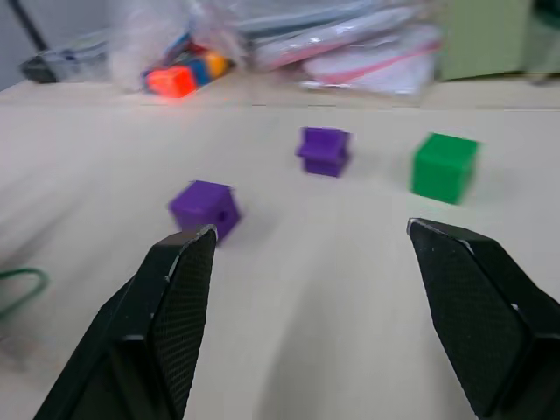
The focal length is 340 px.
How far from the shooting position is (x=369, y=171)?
0.237 meters

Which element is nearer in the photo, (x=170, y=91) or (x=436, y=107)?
(x=436, y=107)

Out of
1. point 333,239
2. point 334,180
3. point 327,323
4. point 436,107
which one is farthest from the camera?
point 436,107

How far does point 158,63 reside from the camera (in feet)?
1.455

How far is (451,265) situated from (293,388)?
90mm

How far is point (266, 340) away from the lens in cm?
15.5

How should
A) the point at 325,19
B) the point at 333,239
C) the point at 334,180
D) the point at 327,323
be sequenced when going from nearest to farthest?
the point at 327,323, the point at 333,239, the point at 334,180, the point at 325,19

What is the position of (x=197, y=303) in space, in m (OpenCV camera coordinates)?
(-0.019, 0.023, 0.081)

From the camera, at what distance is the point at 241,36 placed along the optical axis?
0.381 m

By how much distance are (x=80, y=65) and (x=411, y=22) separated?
537mm

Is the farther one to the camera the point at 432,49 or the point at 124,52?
the point at 124,52

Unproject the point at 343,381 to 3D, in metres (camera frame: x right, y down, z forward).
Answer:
(0.025, 0.069, 0.135)

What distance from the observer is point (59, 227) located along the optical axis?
26.1 centimetres

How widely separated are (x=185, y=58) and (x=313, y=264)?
0.373 m

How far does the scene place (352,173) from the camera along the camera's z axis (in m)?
0.239

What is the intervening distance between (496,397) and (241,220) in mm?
177

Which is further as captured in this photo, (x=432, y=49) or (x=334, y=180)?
(x=432, y=49)

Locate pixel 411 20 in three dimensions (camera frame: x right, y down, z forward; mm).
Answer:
(137, -193, 353)

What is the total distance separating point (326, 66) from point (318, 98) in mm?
34

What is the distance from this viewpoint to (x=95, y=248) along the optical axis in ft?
0.764

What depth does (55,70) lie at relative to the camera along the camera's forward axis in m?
0.632

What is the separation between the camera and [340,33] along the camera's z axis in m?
0.364

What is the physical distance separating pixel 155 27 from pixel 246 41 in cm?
12.6
